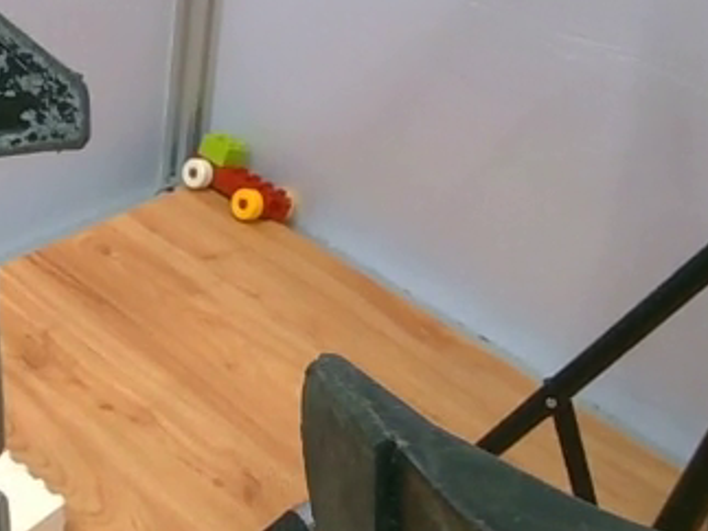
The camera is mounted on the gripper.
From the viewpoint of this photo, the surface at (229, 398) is 65.4 cm away.
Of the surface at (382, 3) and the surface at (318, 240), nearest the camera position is the surface at (382, 3).
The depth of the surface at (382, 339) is 74.3 cm.
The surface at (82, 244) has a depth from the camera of 76.2 cm.
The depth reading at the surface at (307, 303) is 75.9 cm.
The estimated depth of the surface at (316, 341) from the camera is 72.4 cm.
